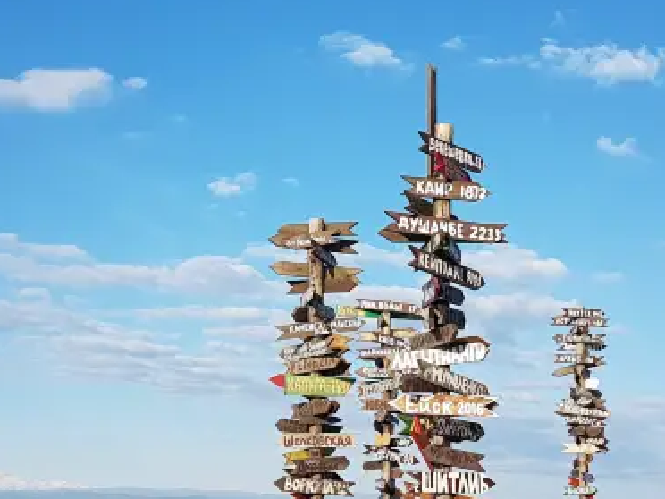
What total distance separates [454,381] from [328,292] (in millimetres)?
6966

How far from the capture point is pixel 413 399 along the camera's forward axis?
14.4 meters

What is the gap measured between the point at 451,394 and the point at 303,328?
6743 mm

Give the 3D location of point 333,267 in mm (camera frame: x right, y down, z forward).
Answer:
(17, 421, 21039)

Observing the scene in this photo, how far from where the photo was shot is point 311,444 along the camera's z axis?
20.5m

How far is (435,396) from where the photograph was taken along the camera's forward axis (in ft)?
46.7

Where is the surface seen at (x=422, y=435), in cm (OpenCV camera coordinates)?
(132, 274, 1420)

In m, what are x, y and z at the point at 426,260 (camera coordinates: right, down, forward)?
(1.41, 0.18, 14.43)

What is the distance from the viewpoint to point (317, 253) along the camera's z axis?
20.9 m

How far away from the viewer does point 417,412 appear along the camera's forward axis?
14201mm

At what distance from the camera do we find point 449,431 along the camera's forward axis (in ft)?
46.7

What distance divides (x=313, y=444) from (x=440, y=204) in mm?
7824

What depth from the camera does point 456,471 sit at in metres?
13.9

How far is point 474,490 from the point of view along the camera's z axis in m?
13.9

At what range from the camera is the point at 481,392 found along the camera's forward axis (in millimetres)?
14362
